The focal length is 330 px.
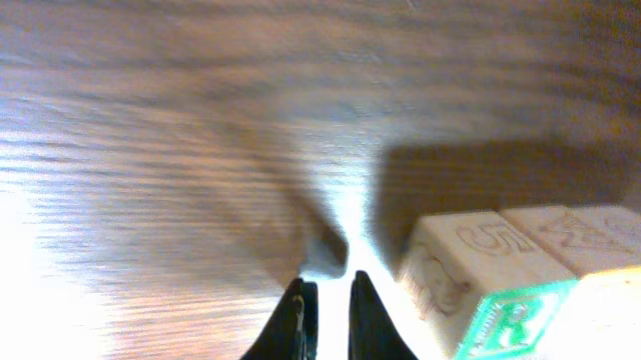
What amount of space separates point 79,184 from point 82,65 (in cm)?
2.5

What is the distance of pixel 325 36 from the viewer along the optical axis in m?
0.067

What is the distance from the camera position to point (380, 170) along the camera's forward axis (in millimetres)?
87

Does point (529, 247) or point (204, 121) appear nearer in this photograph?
point (204, 121)

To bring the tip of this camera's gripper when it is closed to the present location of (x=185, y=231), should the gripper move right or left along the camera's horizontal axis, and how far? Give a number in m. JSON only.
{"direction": "left", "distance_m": 0.033}

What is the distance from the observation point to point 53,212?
2.73 inches

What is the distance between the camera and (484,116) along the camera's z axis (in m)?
0.087

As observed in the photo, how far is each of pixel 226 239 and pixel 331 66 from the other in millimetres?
50

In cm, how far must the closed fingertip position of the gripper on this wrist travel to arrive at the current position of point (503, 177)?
6.7

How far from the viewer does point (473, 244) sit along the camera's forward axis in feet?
0.291

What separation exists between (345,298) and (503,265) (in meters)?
0.049

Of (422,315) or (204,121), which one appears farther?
(422,315)

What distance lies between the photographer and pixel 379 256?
0.102 metres

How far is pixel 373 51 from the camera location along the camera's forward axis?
0.234 ft

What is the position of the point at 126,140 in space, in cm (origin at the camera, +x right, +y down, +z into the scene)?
(-4.0, -0.8, 6.6)

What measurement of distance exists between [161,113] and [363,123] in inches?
1.75

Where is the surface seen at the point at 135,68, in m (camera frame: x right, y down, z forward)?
(-0.035, -0.021, 0.061)

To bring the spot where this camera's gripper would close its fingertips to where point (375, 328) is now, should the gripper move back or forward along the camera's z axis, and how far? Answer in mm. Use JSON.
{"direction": "back", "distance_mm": 27}

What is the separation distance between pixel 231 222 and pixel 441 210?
0.204ft

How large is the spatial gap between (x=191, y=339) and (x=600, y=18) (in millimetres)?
144

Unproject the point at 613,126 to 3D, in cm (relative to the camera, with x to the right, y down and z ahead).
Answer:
(9.3, -1.7, 10.3)

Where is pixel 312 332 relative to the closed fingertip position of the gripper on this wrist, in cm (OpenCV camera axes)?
(-0.2, 1.2, 0.3)

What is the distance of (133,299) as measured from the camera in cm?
8.6

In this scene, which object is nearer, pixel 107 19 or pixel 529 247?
pixel 107 19

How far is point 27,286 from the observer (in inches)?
2.98
